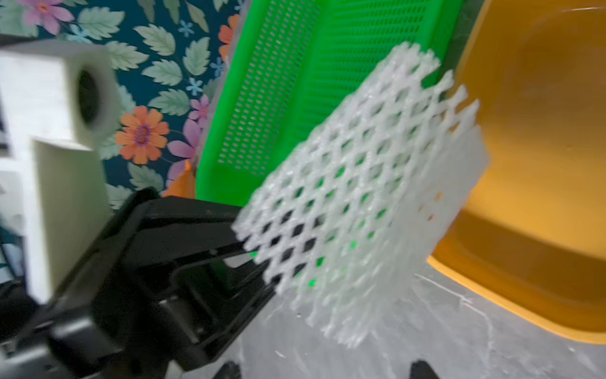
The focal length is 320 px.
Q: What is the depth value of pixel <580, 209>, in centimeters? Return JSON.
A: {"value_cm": 23.5}
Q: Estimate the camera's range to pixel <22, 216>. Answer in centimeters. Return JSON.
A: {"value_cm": 11.5}
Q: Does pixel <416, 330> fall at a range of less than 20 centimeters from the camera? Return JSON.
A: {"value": false}
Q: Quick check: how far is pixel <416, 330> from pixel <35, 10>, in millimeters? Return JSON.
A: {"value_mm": 662}
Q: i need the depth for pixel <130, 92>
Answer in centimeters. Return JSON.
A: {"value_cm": 61.6}
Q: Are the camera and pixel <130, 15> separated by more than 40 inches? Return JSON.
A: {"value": false}
